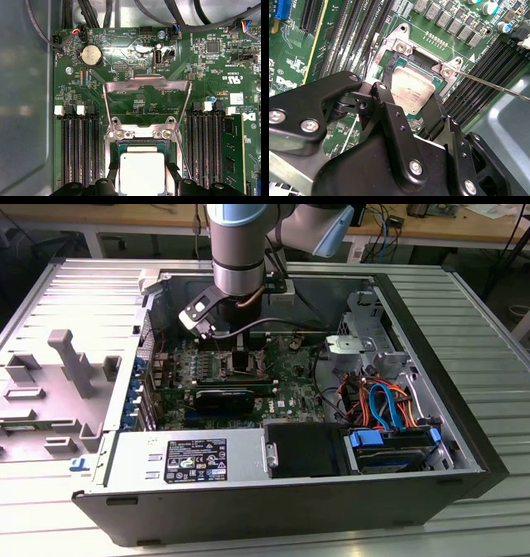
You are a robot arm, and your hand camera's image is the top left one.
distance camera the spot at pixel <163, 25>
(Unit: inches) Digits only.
7
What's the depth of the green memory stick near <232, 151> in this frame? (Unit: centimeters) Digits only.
14
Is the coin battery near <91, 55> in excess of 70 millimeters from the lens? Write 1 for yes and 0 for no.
1
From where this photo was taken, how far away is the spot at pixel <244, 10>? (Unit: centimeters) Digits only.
18
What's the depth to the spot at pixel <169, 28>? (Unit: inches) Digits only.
6
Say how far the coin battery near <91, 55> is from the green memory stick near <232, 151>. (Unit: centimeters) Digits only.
16
